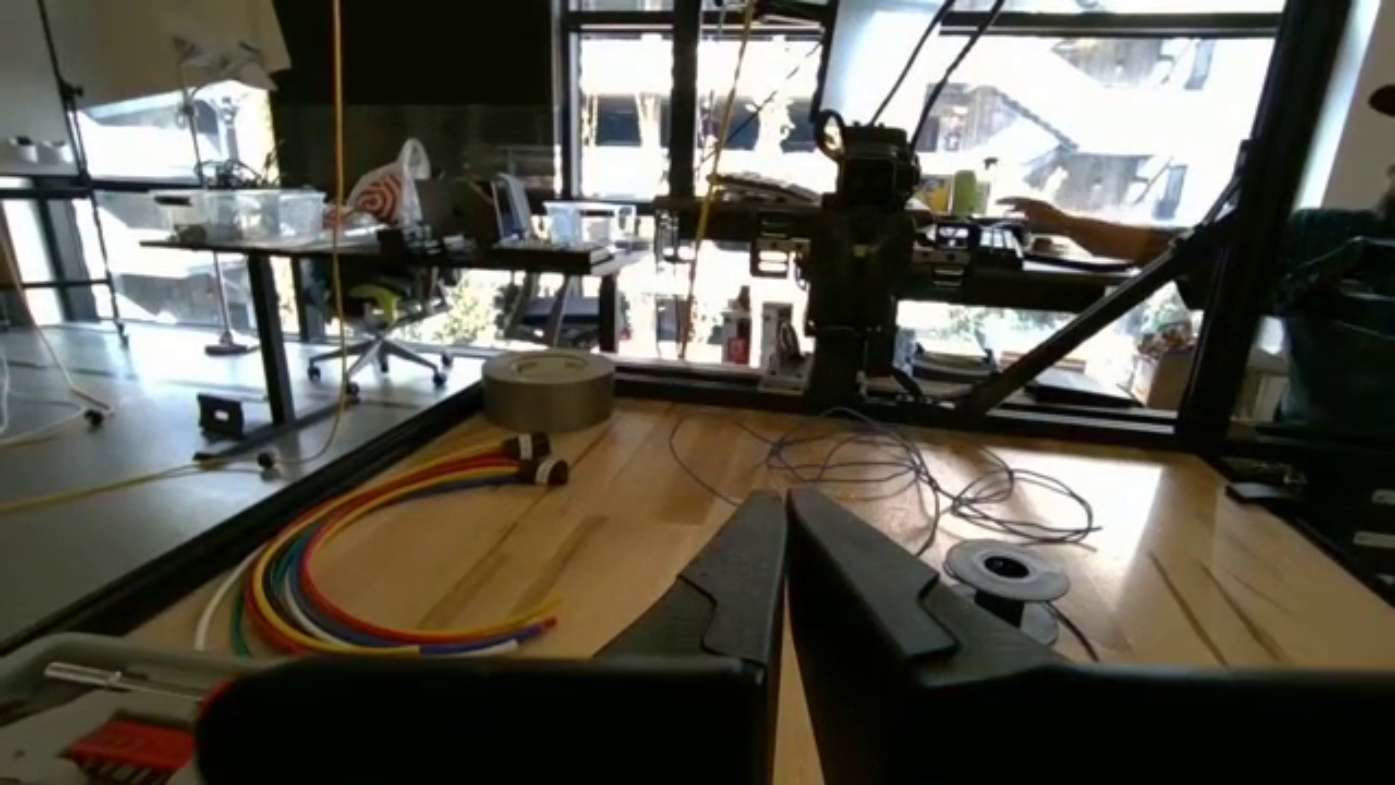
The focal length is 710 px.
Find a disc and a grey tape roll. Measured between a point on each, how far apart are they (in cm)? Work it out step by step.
Disc: at (999, 568), depth ≈ 42.2 cm
Grey tape roll: at (550, 389), depth ≈ 67.5 cm
Difference in the image plane ≈ 34.2 cm
Depth difference = 67.5 − 42.2 = 25.3 cm
Straight-line distance = √(difference in the image plane² + depth difference²) = √(34.2² + 25.3²) = 42.5 cm
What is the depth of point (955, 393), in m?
0.775
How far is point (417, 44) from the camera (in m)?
3.319
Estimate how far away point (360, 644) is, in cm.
37.0
